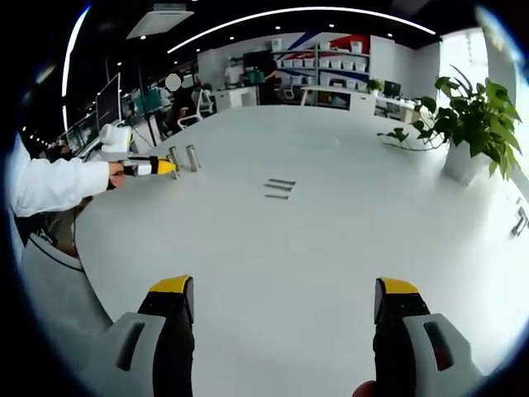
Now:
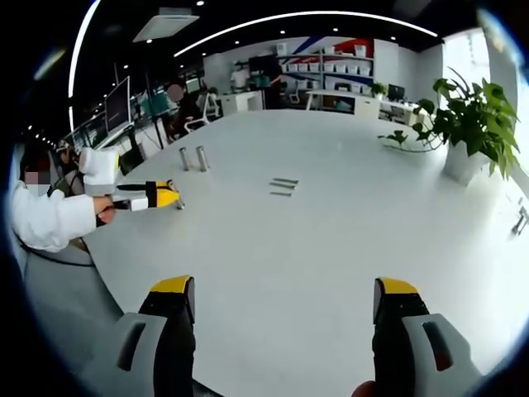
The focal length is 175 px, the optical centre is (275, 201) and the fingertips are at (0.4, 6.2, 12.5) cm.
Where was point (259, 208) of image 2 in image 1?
[254, 212]
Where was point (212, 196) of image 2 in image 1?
[205, 196]
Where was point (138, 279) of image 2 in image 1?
[128, 285]
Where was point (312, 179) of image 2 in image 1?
[309, 179]
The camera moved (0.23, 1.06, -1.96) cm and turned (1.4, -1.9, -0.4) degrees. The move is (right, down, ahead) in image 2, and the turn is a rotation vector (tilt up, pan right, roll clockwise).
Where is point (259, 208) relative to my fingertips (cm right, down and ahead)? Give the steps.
Same point in image 1: (254, 212)
Lens distortion: small
With the camera's turn undone = (254, 212) rotated by (-1.4, 1.9, 0.4) degrees = (260, 216)
Disparity in y = 216 - 208 = 8 px, too small to triangulate
Depth ≈ 29.7 cm
Right of the camera = (x - centre x) × depth / focal length = (259 - 275) × 29.7 / 175 = -2.7 cm
Down from the camera = (y - centre y) × depth / focal length = (208 - 201) × 29.7 / 175 = 1.2 cm
Offset = (right, down, depth) - fingertips = (-2.7, 1.2, 29.7) - (0.4, 6.2, 12.5) = (-3.1, -5.0, 17.2) cm
If I closed now, would that point be between the fingertips? no
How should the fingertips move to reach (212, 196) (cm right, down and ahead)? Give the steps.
Same point in image 1: (205, 196)
Lens distortion: small
With the camera's turn undone = (205, 196) rotated by (-1.4, 1.9, 0.4) degrees = (212, 200)
Disparity in y = 200 - 196 = 4 px, too small to triangulate
Depth ≈ 33.5 cm
Right of the camera ≈ -12.5 cm
Down from the camera ≈ -1.1 cm
Offset = (right, down, depth) - fingertips = (-12.5, -1.1, 33.5) - (0.4, 6.2, 12.5) = (-12.9, -7.3, 21.0) cm
If I closed now, would that point be between the fingertips? no
